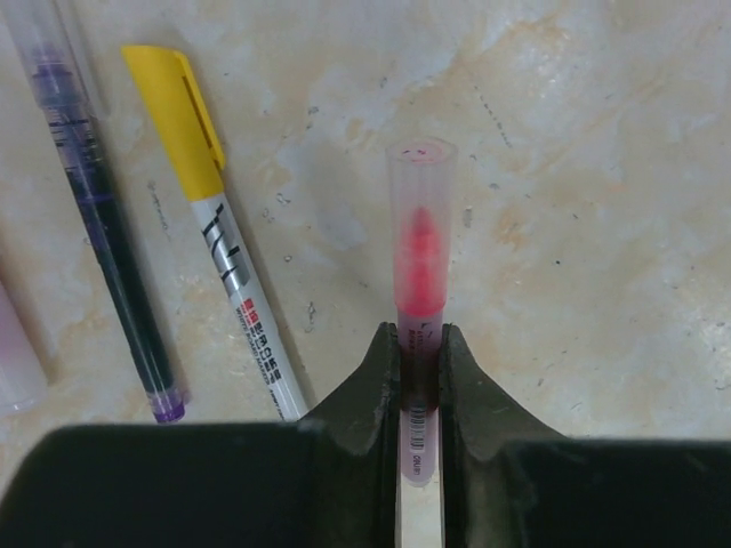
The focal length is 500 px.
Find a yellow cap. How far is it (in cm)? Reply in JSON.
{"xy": [158, 65], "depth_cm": 12.8}
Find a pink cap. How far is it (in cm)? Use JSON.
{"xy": [414, 217], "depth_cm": 11.2}
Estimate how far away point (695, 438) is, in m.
0.207
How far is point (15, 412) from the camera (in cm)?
16.6
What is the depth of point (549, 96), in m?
0.152
